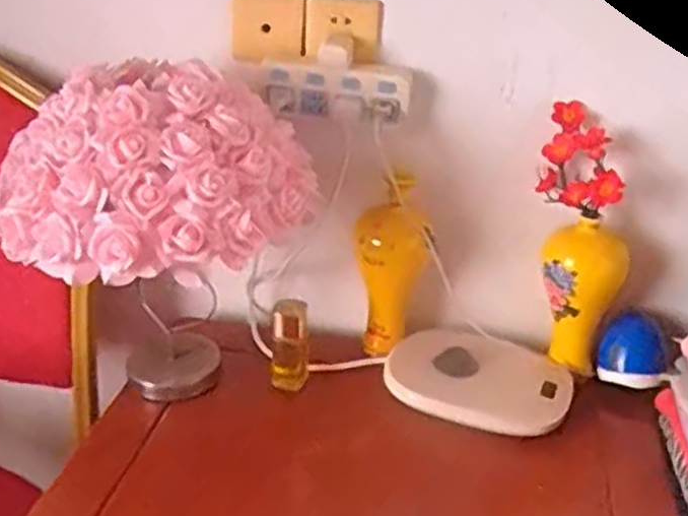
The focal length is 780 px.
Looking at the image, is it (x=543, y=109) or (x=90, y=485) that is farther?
(x=543, y=109)

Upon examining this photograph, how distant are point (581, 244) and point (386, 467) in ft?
1.141

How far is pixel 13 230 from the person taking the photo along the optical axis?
29.89 inches

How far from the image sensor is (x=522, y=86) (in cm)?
92.9

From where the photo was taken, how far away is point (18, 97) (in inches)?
42.73

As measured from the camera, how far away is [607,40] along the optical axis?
35.31 inches

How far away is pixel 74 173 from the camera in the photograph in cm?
73.8

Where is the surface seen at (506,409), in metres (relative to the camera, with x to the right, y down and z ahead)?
(0.193, 0.180, 0.919)

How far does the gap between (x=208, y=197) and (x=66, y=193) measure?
0.134 meters

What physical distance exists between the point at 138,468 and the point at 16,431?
44.0cm

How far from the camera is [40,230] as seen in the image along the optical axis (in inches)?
29.31

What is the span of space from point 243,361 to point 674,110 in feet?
1.980

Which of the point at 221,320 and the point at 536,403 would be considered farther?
the point at 221,320

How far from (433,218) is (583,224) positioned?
0.189 m

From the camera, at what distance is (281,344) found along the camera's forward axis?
938mm

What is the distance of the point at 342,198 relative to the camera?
1.013m

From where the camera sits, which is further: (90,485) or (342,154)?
(342,154)

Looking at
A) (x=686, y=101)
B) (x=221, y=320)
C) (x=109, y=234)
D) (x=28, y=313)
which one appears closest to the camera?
(x=109, y=234)

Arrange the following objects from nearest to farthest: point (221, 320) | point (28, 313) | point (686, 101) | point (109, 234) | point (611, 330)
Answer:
point (109, 234)
point (686, 101)
point (611, 330)
point (221, 320)
point (28, 313)

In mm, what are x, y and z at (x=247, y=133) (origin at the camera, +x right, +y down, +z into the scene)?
(-99, -127, 794)

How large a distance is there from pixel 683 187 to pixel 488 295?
0.910 feet

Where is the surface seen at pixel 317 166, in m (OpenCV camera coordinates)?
(-0.035, -0.119, 1.006)

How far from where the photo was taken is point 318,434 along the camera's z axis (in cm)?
91.6
